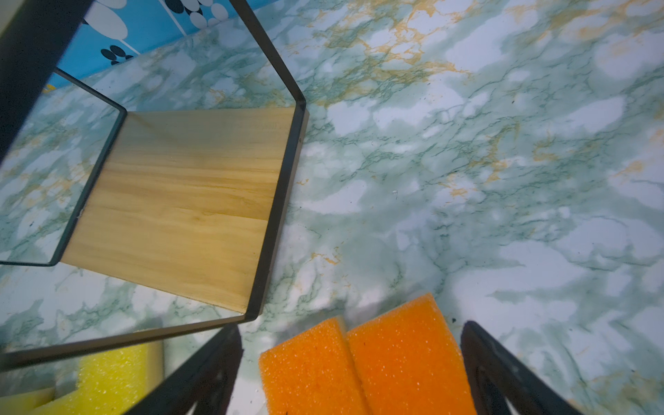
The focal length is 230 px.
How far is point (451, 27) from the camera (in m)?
0.248
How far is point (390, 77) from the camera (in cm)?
24.9
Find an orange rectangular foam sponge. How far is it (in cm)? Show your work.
Pixel: (307, 370)
Edge pixels: (264, 392), (352, 365)
Apparent size = √((352 − 264)² + (392 − 365)²) = 92 px
Actual size ≈ 6.9 cm
Distance from the camera = focal length × actual size / apparent size = 230 × 6.9 / 92 = 17.2 cm
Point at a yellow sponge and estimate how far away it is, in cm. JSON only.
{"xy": [121, 375], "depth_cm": 20.3}
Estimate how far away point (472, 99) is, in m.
0.218
